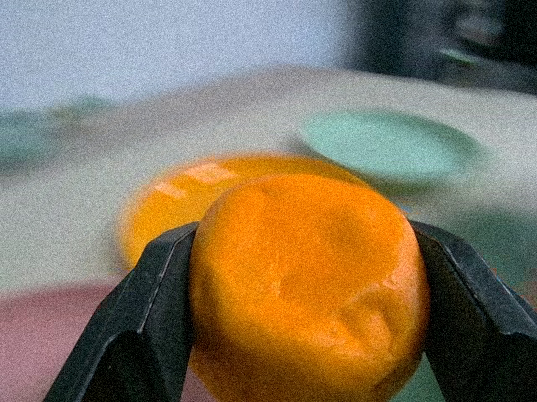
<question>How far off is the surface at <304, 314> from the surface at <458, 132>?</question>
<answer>39.9 cm</answer>
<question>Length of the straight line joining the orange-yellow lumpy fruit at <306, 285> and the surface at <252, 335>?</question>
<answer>1.5 cm</answer>
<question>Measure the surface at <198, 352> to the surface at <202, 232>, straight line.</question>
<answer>2.7 cm</answer>
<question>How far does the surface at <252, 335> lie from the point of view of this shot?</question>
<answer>6.2 cm</answer>
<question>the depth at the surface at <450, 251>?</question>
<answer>7.1 cm</answer>
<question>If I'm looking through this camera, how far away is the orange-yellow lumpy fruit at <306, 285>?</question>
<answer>6.8 cm</answer>
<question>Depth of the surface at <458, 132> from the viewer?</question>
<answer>38.4 cm</answer>
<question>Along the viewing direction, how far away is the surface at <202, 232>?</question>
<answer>7.9 cm</answer>
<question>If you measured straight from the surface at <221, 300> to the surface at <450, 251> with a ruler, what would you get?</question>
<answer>4.9 cm</answer>
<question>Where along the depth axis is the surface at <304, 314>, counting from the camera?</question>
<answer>6.4 cm</answer>
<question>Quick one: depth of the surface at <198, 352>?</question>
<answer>7.3 cm</answer>
